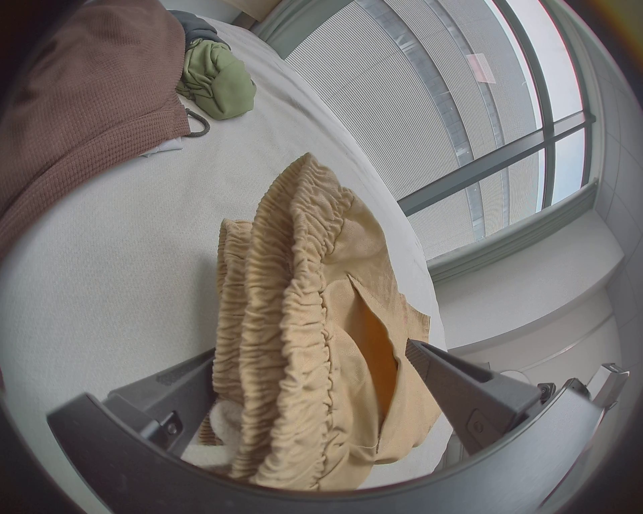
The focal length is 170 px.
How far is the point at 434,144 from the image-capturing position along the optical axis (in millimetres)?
967

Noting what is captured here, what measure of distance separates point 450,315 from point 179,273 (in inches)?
85.98

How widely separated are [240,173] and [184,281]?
0.11 meters

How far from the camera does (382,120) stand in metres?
0.90

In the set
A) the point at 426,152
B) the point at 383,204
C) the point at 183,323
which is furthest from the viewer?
the point at 426,152

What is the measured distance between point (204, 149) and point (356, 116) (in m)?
1.16

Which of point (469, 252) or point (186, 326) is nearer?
point (186, 326)

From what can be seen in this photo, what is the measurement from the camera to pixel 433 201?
1208 millimetres

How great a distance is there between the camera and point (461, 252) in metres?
1.46

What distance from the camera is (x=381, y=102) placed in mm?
816

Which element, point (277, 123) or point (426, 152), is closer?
point (277, 123)

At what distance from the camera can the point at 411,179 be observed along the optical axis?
3.982 feet

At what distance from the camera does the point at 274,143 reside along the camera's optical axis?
0.20 metres

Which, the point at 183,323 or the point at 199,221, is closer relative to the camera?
the point at 183,323

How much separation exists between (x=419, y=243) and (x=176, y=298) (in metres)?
1.65

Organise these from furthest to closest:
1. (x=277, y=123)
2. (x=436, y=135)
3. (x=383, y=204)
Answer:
(x=436, y=135) > (x=383, y=204) > (x=277, y=123)

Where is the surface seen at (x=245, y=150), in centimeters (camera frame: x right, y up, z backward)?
(-7.9, 11.3, -15.6)

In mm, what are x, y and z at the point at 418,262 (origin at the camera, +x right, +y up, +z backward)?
(495, -28, -814)

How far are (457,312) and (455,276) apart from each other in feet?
1.29

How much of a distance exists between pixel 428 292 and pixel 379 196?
535mm

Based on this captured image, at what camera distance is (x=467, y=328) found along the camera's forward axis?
1.39 meters

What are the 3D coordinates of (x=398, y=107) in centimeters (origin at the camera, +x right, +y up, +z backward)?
(48.3, 94.6, -82.2)

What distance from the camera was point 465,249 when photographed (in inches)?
56.47
